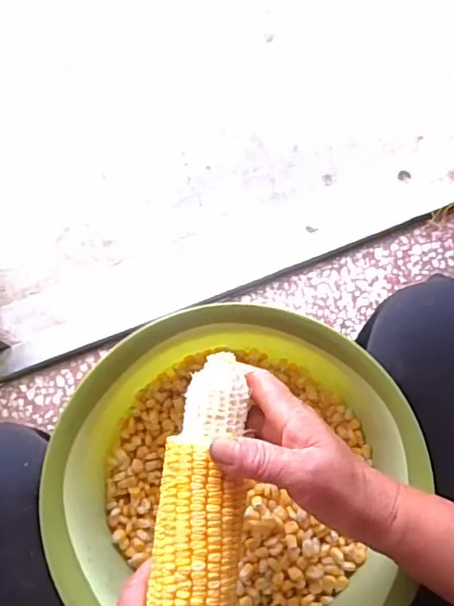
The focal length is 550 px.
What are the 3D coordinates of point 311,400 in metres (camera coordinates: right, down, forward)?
(0.072, 0.083, 0.462)

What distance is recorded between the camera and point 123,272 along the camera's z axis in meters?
0.928

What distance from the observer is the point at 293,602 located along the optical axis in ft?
1.356

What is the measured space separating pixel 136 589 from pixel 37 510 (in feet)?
0.314

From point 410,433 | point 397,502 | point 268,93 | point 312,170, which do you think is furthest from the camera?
point 268,93

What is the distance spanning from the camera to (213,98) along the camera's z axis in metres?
1.065

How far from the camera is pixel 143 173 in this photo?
0.994 meters

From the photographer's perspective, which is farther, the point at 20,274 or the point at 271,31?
the point at 271,31

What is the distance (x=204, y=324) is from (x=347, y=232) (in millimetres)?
564

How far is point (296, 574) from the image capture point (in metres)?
0.411

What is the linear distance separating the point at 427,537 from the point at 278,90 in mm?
920

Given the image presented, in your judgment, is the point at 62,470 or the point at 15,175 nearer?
the point at 62,470

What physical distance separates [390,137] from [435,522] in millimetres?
876

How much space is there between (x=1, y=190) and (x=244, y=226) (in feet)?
1.407

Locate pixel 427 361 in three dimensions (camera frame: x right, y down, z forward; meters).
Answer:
(0.138, 0.040, 0.369)

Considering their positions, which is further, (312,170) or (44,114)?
(44,114)

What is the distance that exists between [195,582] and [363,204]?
0.736 meters

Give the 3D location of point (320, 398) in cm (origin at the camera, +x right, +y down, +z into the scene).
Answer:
(7.9, 8.1, 46.1)

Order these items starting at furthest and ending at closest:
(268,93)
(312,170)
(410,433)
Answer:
(268,93) → (312,170) → (410,433)

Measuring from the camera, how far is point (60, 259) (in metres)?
0.956

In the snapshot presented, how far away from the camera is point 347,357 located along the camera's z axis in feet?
1.262

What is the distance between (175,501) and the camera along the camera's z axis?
1.064ft

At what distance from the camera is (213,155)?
3.250 feet
